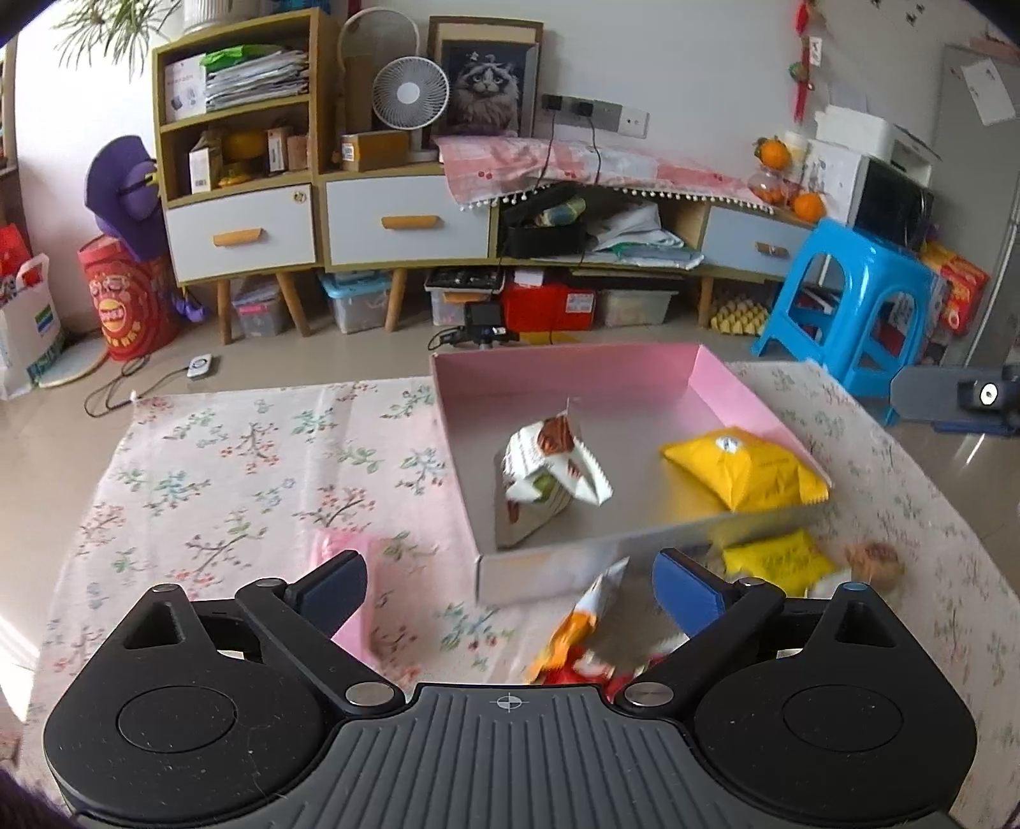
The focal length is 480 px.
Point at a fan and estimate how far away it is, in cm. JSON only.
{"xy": [403, 96], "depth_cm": 84.2}
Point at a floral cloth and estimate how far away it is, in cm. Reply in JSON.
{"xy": [255, 460], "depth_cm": 32.2}
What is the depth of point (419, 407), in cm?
38.3
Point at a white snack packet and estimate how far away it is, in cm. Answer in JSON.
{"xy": [549, 472], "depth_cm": 26.8}
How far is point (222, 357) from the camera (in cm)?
99.9
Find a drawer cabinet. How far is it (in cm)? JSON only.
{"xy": [383, 224], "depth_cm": 92.3}
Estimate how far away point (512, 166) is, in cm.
90.5
